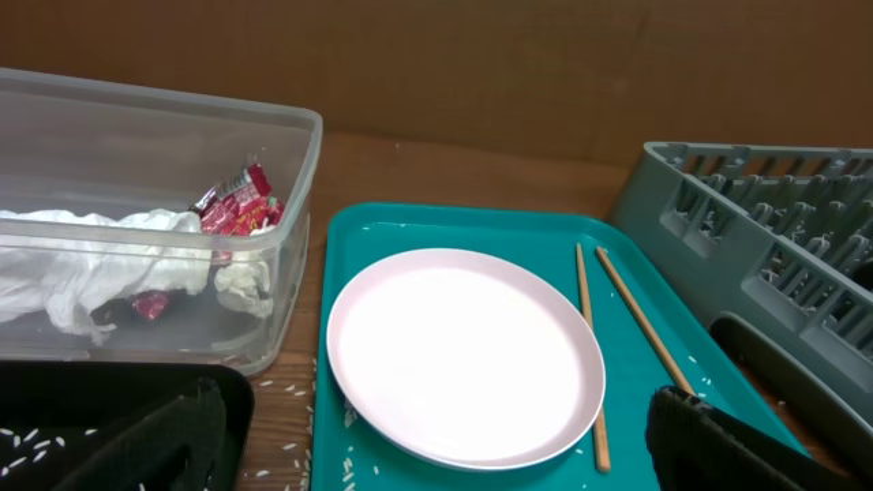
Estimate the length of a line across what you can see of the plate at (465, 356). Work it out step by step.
True span ≈ 18.1 cm
Opposite edges: (338, 296), (591, 422)
Span in pixels = √((591 - 338)² + (422 - 296)²) = 283 px
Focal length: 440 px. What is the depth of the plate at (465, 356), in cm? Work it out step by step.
Distance from the camera = focal length × true span / span in pixels = 440 × 18.1 / 283 = 28.1 cm
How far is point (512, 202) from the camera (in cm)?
51.4
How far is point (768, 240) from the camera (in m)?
0.346
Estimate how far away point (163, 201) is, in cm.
38.5
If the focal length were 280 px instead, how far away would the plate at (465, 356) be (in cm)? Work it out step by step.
Distance from the camera = focal length × true span / span in pixels = 280 × 18.1 / 283 = 17.9 cm
